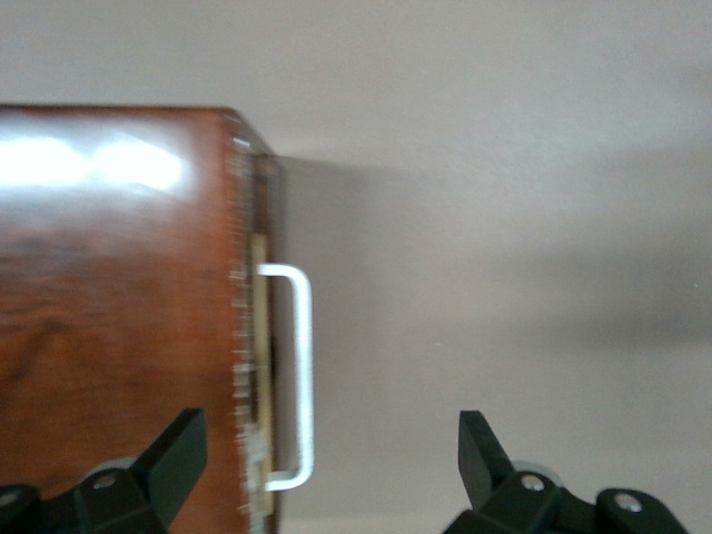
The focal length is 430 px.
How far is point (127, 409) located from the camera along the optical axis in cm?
23.9

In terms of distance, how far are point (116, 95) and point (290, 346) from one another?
30.4 cm

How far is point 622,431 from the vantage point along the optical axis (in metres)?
0.499

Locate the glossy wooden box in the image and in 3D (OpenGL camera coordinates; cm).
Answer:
[112, 278], at (-13.2, -0.4, -22.9)

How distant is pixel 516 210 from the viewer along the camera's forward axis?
1.501 feet

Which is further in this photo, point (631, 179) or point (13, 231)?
point (631, 179)

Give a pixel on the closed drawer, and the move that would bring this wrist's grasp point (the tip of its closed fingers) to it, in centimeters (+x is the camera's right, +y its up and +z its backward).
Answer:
(258, 368), offset (-5.6, -0.2, -12.1)

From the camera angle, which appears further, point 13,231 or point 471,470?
point 13,231

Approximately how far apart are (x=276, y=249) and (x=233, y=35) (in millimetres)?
217

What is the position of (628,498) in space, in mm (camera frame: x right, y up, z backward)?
(60, -51, -96)

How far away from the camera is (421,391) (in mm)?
478

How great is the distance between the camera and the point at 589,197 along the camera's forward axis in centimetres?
46.0

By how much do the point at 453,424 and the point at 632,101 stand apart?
15.62 inches

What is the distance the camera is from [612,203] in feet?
1.518

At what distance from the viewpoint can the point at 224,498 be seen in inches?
9.85

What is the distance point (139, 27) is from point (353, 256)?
0.302 meters

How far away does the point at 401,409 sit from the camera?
48.0cm

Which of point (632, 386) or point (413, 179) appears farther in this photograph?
point (632, 386)

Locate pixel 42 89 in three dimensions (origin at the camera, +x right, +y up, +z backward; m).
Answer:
(-0.304, 0.175, -0.410)
